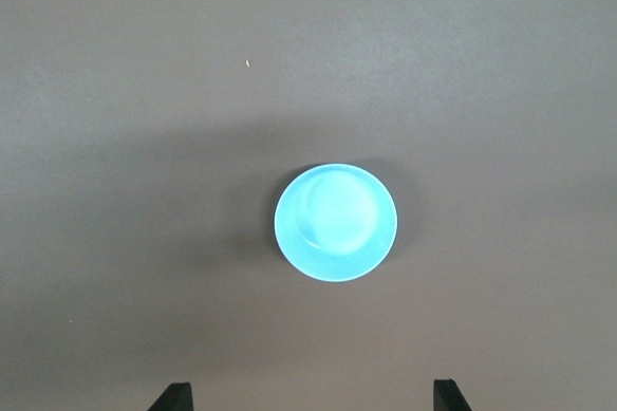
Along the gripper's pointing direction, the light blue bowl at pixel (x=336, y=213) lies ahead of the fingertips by 27.1 cm.
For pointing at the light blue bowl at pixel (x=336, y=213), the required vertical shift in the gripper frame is up.
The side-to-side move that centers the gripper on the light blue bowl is 0.9 cm to the right.
